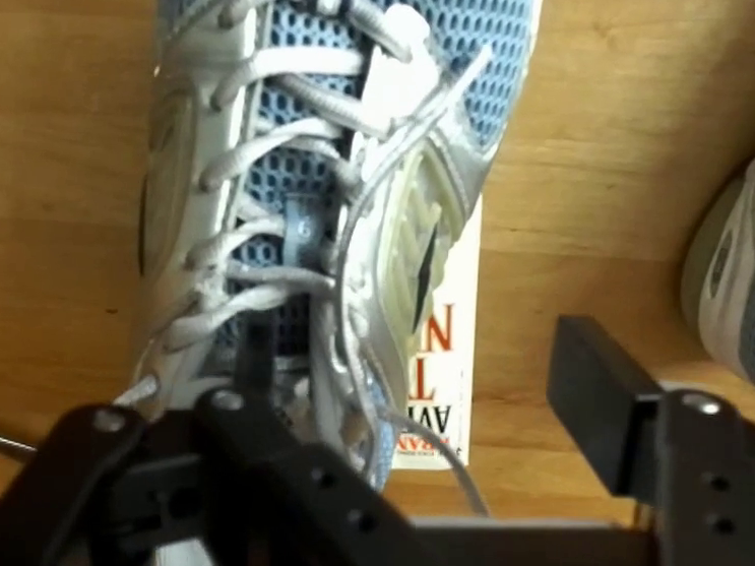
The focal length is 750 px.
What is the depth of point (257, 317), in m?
0.162
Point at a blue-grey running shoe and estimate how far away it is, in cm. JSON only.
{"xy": [348, 16], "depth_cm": 15.8}
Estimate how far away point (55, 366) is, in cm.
36.9
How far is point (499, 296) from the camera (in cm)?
32.8
